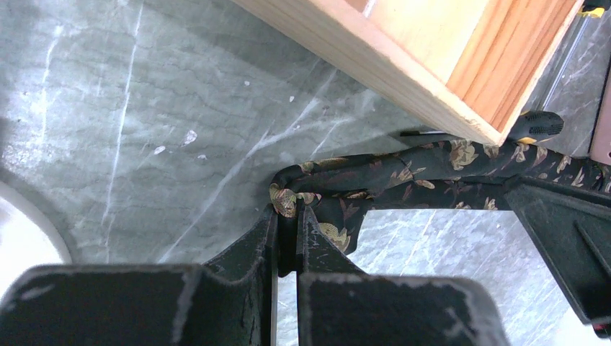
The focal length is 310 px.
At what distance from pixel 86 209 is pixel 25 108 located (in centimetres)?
4.1

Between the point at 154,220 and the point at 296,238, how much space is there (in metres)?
0.072

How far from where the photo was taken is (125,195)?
0.412 ft

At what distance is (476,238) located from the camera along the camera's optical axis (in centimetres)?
29.6

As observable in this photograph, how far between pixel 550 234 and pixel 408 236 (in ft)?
0.285

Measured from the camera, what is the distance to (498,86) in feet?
0.544

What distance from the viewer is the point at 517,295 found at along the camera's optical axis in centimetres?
42.1

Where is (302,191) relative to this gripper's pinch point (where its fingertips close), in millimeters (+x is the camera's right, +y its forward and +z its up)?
(5, 8, 9)

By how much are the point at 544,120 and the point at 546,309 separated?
45.9 centimetres

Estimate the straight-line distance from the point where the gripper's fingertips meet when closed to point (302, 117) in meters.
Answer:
0.046

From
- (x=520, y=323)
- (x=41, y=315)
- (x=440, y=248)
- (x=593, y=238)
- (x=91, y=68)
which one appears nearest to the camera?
(x=41, y=315)

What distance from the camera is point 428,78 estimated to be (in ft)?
0.385

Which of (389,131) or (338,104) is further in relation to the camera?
(389,131)

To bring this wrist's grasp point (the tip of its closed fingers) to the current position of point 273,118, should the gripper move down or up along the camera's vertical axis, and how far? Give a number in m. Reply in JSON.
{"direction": "up", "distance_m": 0.044}

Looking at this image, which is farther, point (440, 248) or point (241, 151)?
point (440, 248)

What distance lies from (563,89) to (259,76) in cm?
29.1

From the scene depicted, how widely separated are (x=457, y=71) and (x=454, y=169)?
0.063 metres

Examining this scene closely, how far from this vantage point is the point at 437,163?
0.663 ft

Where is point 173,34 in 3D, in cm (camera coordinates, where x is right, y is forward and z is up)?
(-4.8, 11.4, 5.2)

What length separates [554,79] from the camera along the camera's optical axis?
0.256 meters

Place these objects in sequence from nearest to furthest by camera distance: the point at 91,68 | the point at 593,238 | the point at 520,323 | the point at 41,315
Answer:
the point at 41,315 → the point at 91,68 → the point at 593,238 → the point at 520,323

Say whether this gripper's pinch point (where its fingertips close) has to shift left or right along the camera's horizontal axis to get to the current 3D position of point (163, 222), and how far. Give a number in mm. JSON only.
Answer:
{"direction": "left", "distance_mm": 57}

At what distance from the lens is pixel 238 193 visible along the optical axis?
0.495ft

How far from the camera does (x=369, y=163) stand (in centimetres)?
17.8

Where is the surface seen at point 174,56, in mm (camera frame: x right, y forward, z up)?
(-49, 116, 45)

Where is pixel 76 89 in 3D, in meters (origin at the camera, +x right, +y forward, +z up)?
(-0.078, 0.105, 0.029)

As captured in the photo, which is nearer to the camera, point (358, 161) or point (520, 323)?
point (358, 161)
